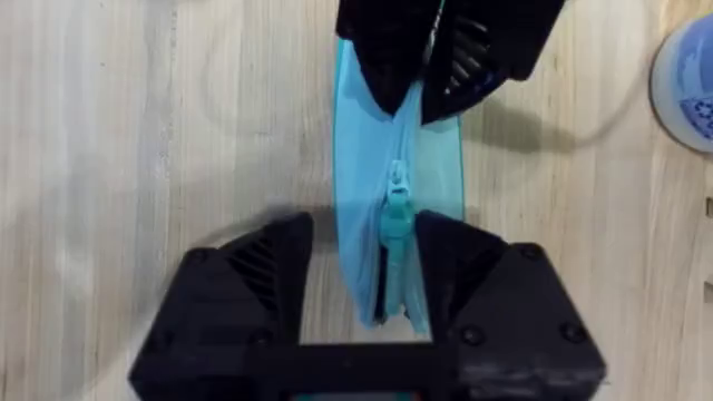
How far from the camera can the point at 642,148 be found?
318mm

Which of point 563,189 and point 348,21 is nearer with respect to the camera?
point 348,21

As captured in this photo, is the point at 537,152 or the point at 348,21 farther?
the point at 537,152

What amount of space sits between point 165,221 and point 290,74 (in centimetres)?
14.0

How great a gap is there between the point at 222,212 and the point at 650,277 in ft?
1.092

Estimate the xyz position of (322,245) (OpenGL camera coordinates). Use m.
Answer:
(-0.029, -0.038, -0.301)

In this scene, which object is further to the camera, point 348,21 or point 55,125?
point 55,125

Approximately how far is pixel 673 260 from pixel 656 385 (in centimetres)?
10.0

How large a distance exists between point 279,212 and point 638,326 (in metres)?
0.293

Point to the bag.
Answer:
(362,189)

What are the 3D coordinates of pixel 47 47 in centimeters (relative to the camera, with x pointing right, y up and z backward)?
(-22.1, 10.4, -28.6)

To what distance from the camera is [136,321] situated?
0.293 m

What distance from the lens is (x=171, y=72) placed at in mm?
292

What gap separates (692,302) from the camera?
32.2cm

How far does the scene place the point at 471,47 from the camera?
17.9cm

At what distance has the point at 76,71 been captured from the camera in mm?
287

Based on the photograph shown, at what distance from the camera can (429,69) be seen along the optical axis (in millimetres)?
201

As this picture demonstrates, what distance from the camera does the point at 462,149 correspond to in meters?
0.308
